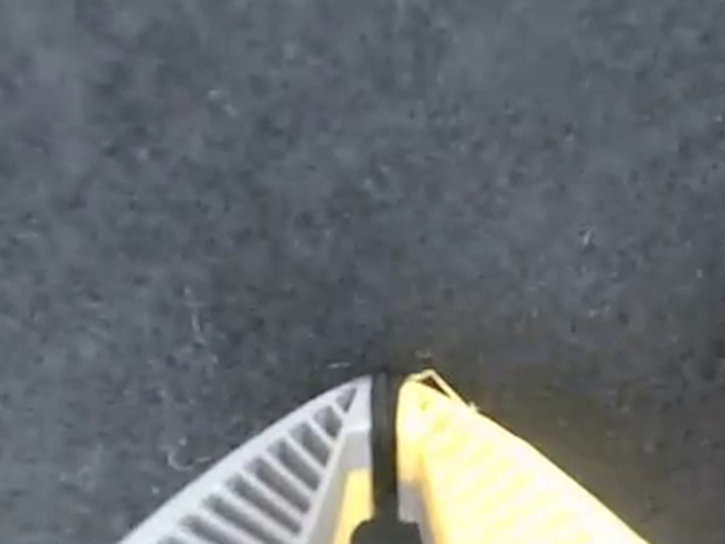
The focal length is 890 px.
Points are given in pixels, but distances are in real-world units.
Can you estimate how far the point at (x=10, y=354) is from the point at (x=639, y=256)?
3.0 in.

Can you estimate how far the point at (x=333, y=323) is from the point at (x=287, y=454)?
0.6 in.

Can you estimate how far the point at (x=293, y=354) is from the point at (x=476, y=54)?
1.7 in.

